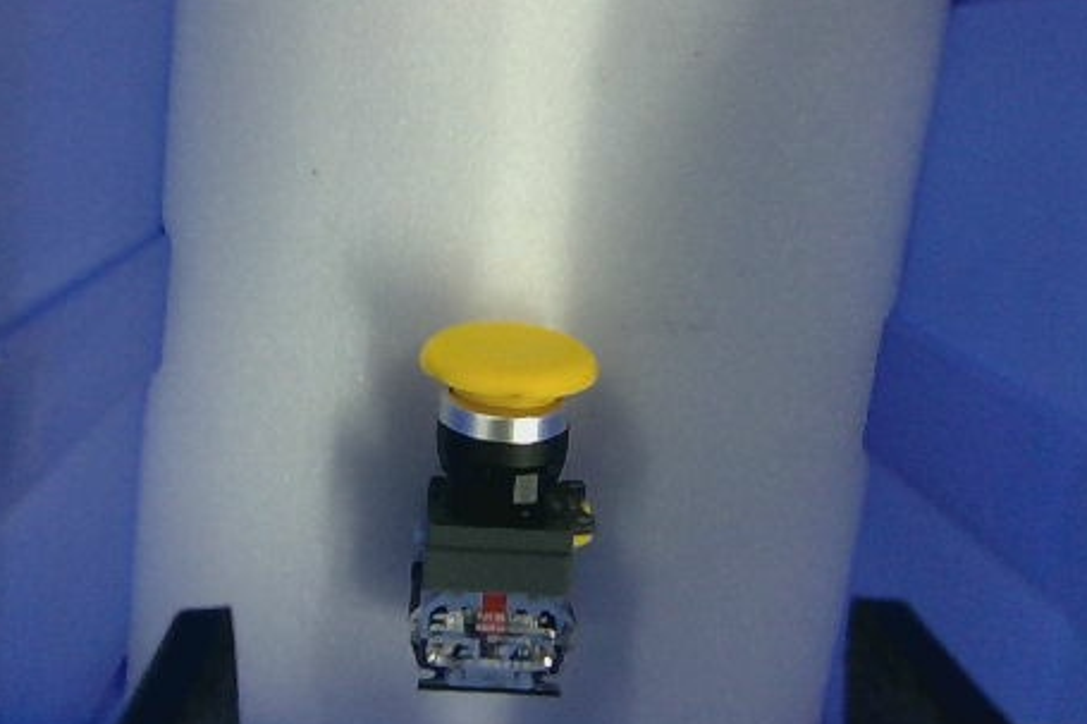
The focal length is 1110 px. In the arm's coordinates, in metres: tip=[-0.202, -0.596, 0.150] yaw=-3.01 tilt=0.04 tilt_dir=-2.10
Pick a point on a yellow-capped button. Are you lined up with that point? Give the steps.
Yellow-capped button: pixel (505, 369)
Spot straight below the gripper: (502, 477)
Gap right in the picture ≈ 0.001 m
Gap up in the picture ≈ 0.022 m
Picture right, in the arm's axes = (cos(yaw), sin(yaw)) = (cos(-3.01), sin(-3.01)) = (-0.991, -0.131)
Picture up, in the arm's axes = (-sin(yaw), cos(yaw)) = (0.131, -0.991)
Move = gap right × picture right + gap up × picture up = 0.001 × (-0.991, -0.131) + 0.022 × (0.131, -0.991) = (0.002, -0.022) m
Target = tip + move = (-0.202, -0.596) + (0.002, -0.022) = (-0.200, -0.618) m
Length of the move = √(0.002² + (-0.022)²) = 0.022 m
Lined up (within 0.02 m)? 0.022 ≥ 0.02, so no
